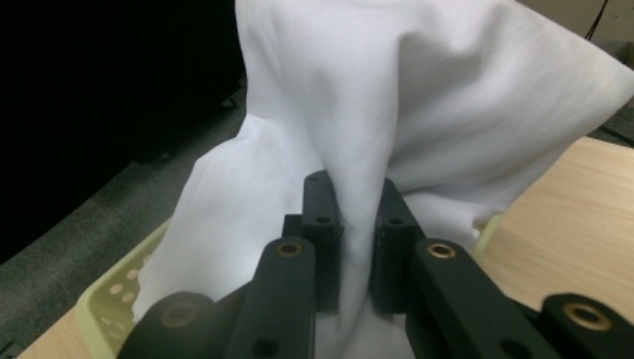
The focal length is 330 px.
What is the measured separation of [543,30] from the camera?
0.096 m

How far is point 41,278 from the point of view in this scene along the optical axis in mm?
1157

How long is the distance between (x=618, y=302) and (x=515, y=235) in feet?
0.269

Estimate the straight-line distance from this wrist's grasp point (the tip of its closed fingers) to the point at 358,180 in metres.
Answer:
0.028

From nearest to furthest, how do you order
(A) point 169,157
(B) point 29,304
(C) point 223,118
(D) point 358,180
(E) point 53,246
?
(D) point 358,180
(B) point 29,304
(E) point 53,246
(A) point 169,157
(C) point 223,118

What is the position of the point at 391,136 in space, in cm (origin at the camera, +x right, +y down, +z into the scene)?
(2.0, -1.1, 8.7)

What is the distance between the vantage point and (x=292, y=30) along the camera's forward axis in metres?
0.101

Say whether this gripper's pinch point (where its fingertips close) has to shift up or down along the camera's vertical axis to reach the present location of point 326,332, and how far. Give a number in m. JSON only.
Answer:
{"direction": "down", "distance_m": 0.033}

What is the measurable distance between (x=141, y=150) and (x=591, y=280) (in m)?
1.462

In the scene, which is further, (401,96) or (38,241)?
(38,241)

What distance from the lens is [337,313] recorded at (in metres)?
0.085

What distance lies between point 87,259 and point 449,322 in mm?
1448

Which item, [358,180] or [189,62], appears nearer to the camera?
[358,180]

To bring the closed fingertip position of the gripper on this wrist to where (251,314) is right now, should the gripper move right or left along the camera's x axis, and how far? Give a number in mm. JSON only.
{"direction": "left", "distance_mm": 19}

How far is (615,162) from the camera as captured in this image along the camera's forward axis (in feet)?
1.095

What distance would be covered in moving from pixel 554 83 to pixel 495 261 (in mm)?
236

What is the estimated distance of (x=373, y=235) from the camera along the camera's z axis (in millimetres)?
84

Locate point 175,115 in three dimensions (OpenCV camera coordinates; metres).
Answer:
(-0.624, -0.280, 1.436)

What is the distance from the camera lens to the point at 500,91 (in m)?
0.091

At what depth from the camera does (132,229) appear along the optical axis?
1249mm

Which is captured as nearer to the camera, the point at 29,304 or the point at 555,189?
the point at 555,189

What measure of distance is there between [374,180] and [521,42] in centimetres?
6.0

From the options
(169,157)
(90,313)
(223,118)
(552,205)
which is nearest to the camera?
(90,313)

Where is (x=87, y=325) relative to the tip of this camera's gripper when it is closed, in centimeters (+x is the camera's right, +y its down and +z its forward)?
(-16.6, 9.4, 10.8)

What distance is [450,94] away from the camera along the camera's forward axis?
3.65 inches

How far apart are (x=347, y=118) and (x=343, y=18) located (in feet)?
0.106

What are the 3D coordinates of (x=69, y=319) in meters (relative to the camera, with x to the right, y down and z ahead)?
(-0.245, 0.139, 0.320)
